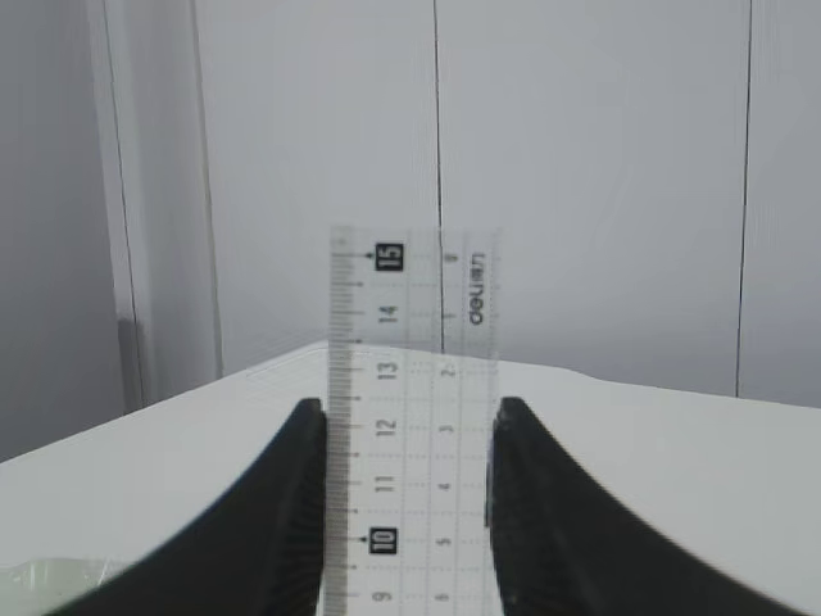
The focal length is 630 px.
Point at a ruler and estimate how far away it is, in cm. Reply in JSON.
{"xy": [414, 313], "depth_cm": 10.3}
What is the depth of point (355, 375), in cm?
10.5
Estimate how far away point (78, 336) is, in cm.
127.4
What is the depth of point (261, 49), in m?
1.048
